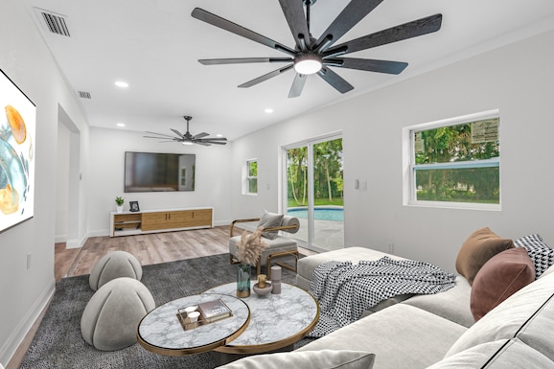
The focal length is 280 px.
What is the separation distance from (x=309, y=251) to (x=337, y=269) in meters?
2.63

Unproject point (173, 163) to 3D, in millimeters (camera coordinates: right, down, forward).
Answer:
(-2849, -582, 7611)

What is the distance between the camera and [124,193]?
704 cm

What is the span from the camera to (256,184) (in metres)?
7.36

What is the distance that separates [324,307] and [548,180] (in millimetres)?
2225

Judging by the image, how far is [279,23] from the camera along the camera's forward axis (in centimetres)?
235

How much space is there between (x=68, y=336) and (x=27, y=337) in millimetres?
323

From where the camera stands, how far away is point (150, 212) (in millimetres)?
6855

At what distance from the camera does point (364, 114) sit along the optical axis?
4.05 metres

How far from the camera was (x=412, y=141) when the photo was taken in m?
3.63

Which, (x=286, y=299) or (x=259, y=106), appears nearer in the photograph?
(x=286, y=299)

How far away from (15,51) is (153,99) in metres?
2.44

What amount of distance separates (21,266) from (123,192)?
5149mm

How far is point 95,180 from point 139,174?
38.2 inches

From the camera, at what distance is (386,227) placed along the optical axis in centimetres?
373

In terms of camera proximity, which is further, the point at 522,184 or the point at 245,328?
the point at 522,184

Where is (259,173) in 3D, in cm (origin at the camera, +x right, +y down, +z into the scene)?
(-44, -26, 684)

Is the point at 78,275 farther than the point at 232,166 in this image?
No

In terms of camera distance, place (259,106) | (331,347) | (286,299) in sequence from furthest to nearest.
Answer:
(259,106), (286,299), (331,347)

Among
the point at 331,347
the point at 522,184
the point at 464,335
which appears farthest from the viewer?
the point at 522,184

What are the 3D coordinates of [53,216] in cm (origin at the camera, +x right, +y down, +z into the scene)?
(-259, 36, 322)

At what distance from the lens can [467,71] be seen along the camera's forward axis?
2.93 m

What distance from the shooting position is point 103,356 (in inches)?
79.2
